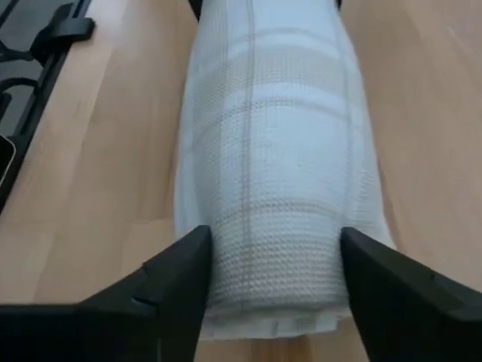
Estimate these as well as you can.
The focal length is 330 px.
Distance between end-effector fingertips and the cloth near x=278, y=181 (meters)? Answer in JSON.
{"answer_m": 0.021}
